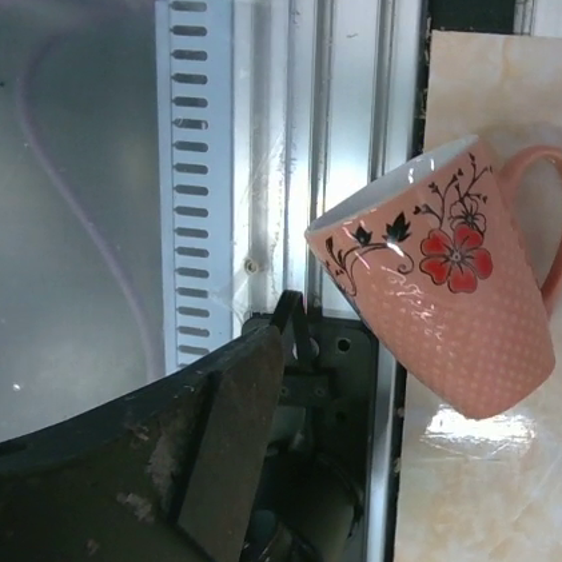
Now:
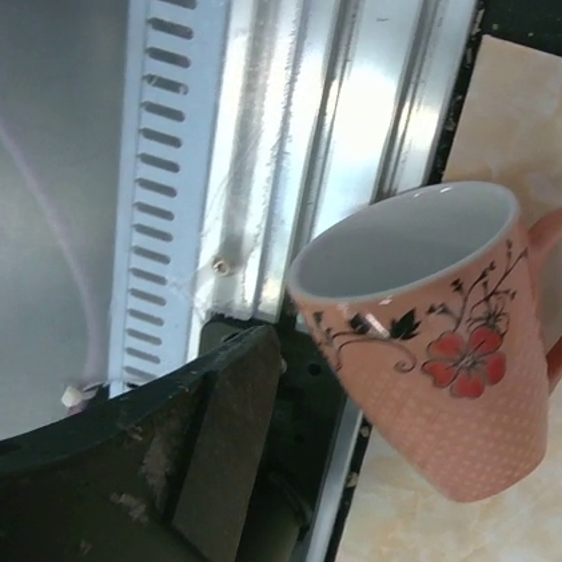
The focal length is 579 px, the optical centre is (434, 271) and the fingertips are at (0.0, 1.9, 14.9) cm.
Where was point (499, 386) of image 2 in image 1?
[490, 281]
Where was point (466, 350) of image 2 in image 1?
[453, 245]
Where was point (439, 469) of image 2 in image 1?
[458, 376]
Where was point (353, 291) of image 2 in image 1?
[351, 212]
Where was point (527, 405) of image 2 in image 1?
[521, 304]
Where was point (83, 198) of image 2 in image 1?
[133, 235]
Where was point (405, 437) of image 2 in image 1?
[420, 347]
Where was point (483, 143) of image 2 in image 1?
[449, 117]
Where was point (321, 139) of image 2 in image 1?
[319, 144]
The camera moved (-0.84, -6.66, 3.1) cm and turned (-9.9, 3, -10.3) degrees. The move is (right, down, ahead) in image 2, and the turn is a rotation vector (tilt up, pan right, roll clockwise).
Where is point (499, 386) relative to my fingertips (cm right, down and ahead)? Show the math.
Match in image 1: (490, 281)
Lens distortion: small
With the camera's turn undone = (490, 281) rotated by (9.9, -3, 10.3) degrees = (466, 188)
Disparity in y = 188 - 386 = -198 px
Pixels from centre = 188 - 271 = -83 px
Depth = (focal length * move down - pixels from centre * move ahead) / disparity = (579 * (-6.66) - (-83) * 3.1) / (-198) = (-3856.14 - (-257.3)) / (-198) = -3598.84 / (-198) = 18.2 cm
Right of the camera = (x - centre x) * depth / focal length = (499 - 434) * 18.2 / 579 = 2.0 cm
Down from the camera = (y - centre y) * depth / focal length = (386 - 271) * 18.2 / 579 = 3.6 cm
From the fingertips = (right, down, depth) - fingertips = (2.0, 3.6, 18.2) - (0.0, 1.9, 14.9) = (2.0, 1.7, 3.3) cm
Would closing now pinch that exact spot? no
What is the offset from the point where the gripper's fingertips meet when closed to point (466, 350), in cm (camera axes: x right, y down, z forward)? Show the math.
Match in image 1: (453, 245)
Lens distortion: small
With the camera's turn undone = (453, 245) rotated by (9.9, -3, 10.3) degrees = (436, 145)
Disparity in y = 145 - 350 = -205 px
Pixels from centre = 145 - 271 = -126 px
Depth = (focal length * move down - pixels from centre * move ahead) / disparity = (579 * (-6.66) - (-126) * 3.1) / (-205) = (-3856.14 - (-390.6)) / (-205) = -3465.54 / (-205) = 16.9 cm
Right of the camera = (x - centre x) * depth / focal length = (466 - 434) * 16.9 / 579 = 0.9 cm
Down from the camera = (y - centre y) * depth / focal length = (350 - 271) * 16.9 / 579 = 2.3 cm
From the fingertips = (right, down, depth) - fingertips = (0.9, 2.3, 16.9) - (0.0, 1.9, 14.9) = (0.9, 0.4, 2.0) cm
Would closing now pinch that exact spot? maybe
